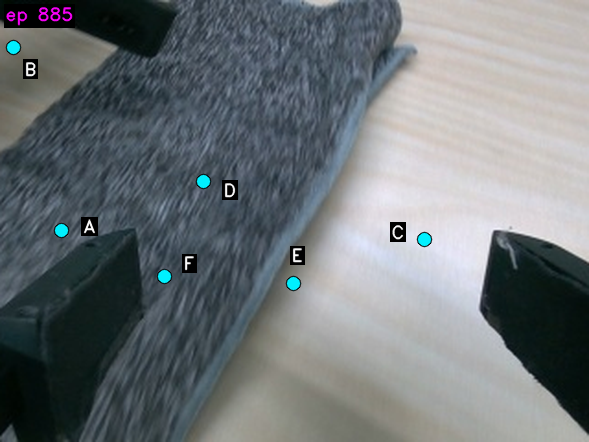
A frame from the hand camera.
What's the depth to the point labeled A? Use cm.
Roughly 15.7cm

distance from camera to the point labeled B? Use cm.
Roughly 22.0cm

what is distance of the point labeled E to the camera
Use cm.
Roughly 15.0cm

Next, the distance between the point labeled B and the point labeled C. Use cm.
Roughly 24.5cm

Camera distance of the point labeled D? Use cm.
Roughly 16.3cm

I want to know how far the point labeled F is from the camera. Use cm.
Roughly 14.2cm

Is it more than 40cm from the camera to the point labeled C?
No

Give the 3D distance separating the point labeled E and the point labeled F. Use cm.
Roughly 4.7cm

